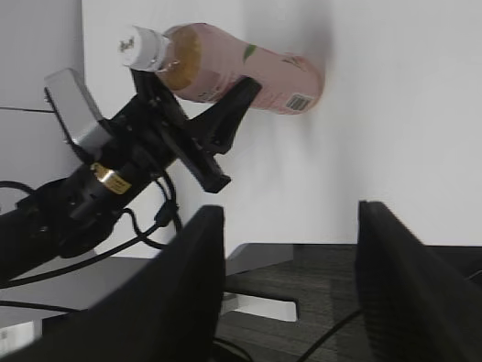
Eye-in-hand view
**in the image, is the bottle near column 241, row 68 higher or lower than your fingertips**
Higher.

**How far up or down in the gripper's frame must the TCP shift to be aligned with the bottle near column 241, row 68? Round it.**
Down by 0.03 m.

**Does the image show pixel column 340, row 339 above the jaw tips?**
No.

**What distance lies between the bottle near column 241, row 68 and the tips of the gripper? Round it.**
0.28 m.

